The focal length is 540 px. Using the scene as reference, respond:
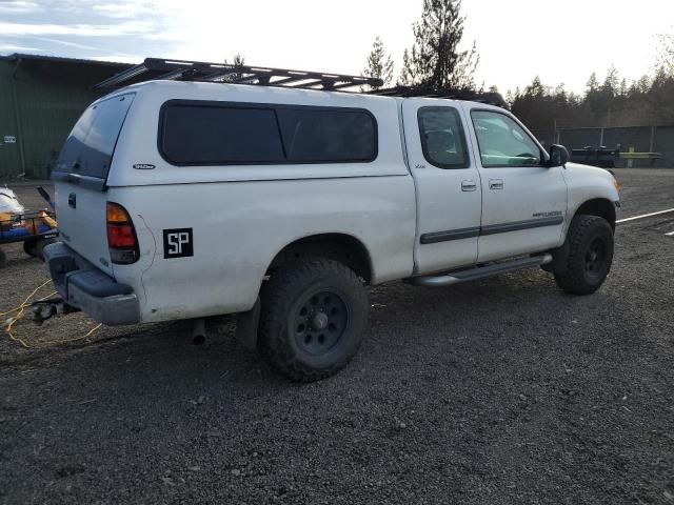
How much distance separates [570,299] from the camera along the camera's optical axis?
5.57 m

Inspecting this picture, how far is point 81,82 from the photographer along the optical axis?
2412cm

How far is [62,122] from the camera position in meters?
24.1

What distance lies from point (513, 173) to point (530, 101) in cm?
3718

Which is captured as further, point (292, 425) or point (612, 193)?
point (612, 193)

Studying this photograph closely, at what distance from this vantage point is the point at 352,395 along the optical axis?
3592mm

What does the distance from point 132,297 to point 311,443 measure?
4.28 feet

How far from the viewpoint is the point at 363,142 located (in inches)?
157

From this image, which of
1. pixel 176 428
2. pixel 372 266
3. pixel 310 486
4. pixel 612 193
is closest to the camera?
pixel 310 486

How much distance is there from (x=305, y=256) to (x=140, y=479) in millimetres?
1796

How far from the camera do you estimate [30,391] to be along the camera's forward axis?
3600mm

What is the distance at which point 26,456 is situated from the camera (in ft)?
9.45

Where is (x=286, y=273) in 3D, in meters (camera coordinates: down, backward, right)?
(0.14, -3.61, -0.33)

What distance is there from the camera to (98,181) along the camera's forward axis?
316 cm

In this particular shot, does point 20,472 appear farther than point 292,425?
No

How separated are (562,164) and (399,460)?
137 inches

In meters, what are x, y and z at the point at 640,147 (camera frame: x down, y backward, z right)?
(-6.42, -33.16, 18.63)

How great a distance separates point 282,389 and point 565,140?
119 ft

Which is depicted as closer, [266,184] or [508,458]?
[508,458]

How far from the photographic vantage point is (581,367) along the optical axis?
396 centimetres

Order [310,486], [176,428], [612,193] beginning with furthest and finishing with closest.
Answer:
[612,193]
[176,428]
[310,486]

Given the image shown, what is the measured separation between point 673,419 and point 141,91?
3713mm

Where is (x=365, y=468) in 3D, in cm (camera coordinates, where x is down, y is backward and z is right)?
(112, -279, 15)
